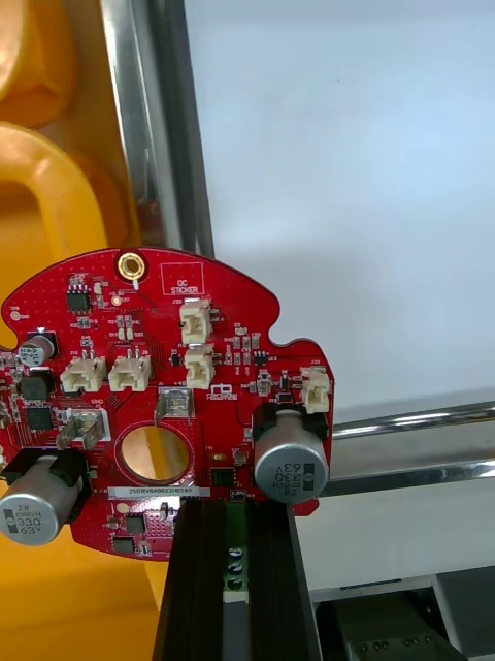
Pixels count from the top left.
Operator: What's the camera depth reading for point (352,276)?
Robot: 19.5 cm.
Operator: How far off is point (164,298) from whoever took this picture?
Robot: 9.5 cm.
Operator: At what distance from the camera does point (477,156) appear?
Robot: 18.0 cm.
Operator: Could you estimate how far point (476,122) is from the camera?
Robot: 17.4 cm.
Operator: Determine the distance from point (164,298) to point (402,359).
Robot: 16.1 cm.
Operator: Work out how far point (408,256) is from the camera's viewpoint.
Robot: 19.4 cm.
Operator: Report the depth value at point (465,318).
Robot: 20.8 cm.
